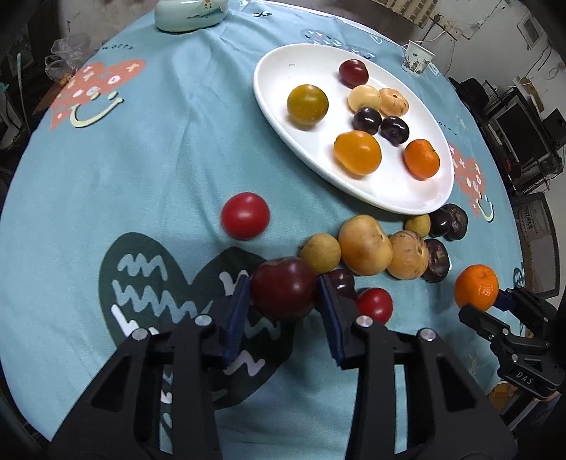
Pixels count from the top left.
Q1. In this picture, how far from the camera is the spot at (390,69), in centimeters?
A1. 32.4 centimeters or so.

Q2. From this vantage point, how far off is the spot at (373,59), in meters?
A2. 0.322 meters.

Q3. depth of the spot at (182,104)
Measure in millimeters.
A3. That's 169 millimeters.

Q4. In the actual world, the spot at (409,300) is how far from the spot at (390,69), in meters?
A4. The distance is about 0.433 meters.

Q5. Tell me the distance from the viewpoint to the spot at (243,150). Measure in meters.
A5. It's 0.170 meters away.

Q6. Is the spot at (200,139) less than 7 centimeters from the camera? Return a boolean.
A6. false

